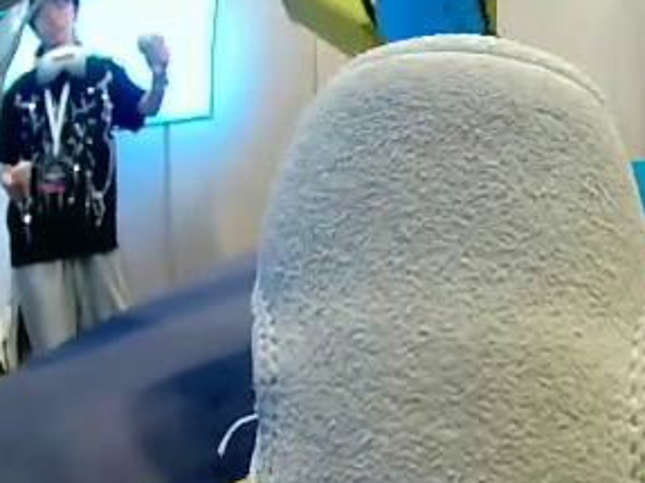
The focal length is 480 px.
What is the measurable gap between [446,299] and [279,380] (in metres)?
0.028

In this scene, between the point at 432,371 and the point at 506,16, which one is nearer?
the point at 432,371

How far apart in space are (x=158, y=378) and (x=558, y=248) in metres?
0.284

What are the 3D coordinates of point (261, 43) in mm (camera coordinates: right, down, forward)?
(-307, -860, 1954)

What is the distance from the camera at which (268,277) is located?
0.076 metres

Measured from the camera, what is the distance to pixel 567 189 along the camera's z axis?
0.061 m

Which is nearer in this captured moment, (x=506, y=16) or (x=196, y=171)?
(x=506, y=16)

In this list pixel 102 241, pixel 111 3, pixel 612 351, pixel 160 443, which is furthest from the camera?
pixel 111 3

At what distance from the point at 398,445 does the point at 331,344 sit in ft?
0.055

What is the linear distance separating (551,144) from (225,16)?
2166 millimetres

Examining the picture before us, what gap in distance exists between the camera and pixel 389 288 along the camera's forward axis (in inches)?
2.52

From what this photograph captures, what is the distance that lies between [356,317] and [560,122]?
42 millimetres

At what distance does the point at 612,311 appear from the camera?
0.057m

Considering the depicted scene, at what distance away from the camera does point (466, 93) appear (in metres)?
0.066

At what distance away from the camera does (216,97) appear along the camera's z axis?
193.7cm

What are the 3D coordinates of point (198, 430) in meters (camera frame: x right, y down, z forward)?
(-0.066, 0.089, 0.218)

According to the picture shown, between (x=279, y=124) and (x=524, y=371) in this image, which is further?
(x=279, y=124)

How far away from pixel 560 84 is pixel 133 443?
230 mm

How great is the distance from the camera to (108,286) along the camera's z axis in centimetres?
143.3

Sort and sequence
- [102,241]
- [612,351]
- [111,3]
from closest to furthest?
[612,351]
[102,241]
[111,3]

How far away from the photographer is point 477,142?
2.51 inches

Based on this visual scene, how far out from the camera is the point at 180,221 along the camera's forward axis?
1.941m

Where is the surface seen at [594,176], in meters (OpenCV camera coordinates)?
(0.039, -0.011, 0.062)
